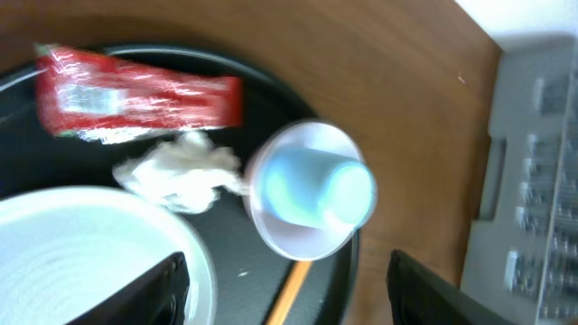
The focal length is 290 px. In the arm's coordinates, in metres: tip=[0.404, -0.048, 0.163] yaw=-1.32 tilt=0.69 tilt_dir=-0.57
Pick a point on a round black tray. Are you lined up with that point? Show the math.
Round black tray: at (45, 162)
Spot straight below the gripper: (181, 202)
Offset right in the image ≈ -0.087 m
Offset up in the image ≈ 0.032 m
Image right, in the arm's axes = (cos(yaw), sin(yaw)) = (cos(-1.32), sin(-1.32)) = (0.248, -0.969)
Image up, in the arm's axes = (-sin(yaw), cos(yaw)) = (0.969, 0.248)
Move = offset right × image right + offset up × image up = -0.087 × (0.248, -0.969) + 0.032 × (0.969, 0.248) = (0.009, 0.092) m
Target = tip + move = (0.404, -0.048) + (0.009, 0.092) = (0.413, 0.044) m
Length of the move = √(0.009² + 0.092²) = 0.092 m
Lined up (within 0.02 m)? 0.092 ≥ 0.02, so no
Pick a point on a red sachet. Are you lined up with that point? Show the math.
Red sachet: at (105, 93)
Spot straight below the gripper: (181, 202)
Offset right in the image ≈ -0.053 m
Offset up in the image ≈ 0.078 m
Image right, in the arm's axes = (cos(yaw), sin(yaw)) = (cos(-1.32), sin(-1.32)) = (0.248, -0.969)
Image up, in the arm's axes = (-sin(yaw), cos(yaw)) = (0.969, 0.248)
Move = offset right × image right + offset up × image up = -0.053 × (0.248, -0.969) + 0.078 × (0.969, 0.248) = (0.062, 0.071) m
Target = tip + move = (0.404, -0.048) + (0.062, 0.071) = (0.466, 0.023) m
Length of the move = √(0.062² + 0.071²) = 0.094 m
Lined up (within 0.02 m)? 0.094 ≥ 0.02, so no
